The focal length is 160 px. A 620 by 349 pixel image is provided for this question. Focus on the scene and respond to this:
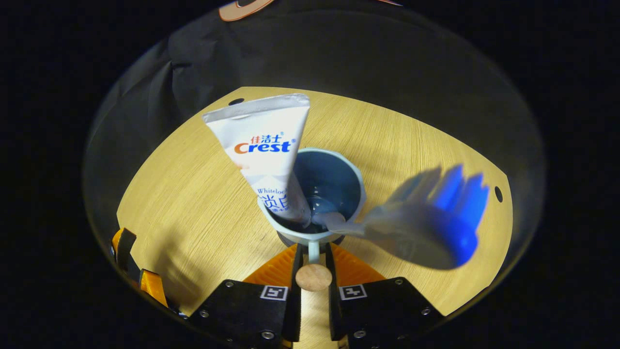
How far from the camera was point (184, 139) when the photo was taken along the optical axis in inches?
16.05

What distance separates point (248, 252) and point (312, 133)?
330 millimetres

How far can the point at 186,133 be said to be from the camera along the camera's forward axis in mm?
426

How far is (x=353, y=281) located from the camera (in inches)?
2.89

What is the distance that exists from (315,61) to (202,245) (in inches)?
23.73

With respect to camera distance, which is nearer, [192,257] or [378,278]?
[378,278]

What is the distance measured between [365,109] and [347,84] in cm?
10.7

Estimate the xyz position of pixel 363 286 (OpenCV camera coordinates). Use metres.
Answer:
(0.029, 0.068, 0.062)

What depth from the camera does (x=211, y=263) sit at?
197 mm

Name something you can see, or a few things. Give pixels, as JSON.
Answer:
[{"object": "toothbrush", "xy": [426, 223]}, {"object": "toothpaste", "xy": [263, 146]}]

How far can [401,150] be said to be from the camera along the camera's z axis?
337 mm

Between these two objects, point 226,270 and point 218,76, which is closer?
point 226,270

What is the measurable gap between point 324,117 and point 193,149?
0.419 meters

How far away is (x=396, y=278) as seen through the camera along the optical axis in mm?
64

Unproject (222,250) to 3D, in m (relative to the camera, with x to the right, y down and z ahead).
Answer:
(-0.158, 0.145, 0.215)

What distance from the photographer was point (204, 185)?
29.3 cm

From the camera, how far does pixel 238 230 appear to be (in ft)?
0.774

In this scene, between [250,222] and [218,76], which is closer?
[250,222]
